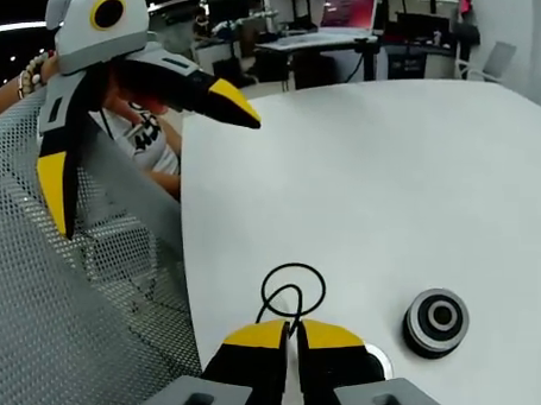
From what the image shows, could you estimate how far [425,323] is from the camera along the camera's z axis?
0.363 feet

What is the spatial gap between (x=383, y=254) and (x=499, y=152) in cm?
29.6

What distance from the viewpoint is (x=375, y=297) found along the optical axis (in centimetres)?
15.0

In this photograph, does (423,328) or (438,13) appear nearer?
(423,328)

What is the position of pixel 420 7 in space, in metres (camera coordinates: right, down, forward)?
(1.962, -2.666, 2.178)

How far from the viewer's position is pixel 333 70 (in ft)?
6.625

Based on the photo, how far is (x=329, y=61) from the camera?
206.3 centimetres

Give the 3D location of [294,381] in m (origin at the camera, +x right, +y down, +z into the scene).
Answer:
(0.011, 0.103, 0.117)

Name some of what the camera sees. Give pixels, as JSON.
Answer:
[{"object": "rubber ring", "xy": [293, 267]}]

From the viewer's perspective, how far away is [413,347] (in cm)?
11.2

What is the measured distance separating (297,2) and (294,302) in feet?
19.118

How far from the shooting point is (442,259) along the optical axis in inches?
6.24

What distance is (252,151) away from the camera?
31.8 cm

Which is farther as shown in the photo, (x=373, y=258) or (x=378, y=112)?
(x=378, y=112)

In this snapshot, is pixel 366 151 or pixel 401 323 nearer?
pixel 401 323

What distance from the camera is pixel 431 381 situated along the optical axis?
3.79 inches

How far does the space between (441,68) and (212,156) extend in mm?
2354

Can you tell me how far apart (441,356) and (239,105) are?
0.716 feet
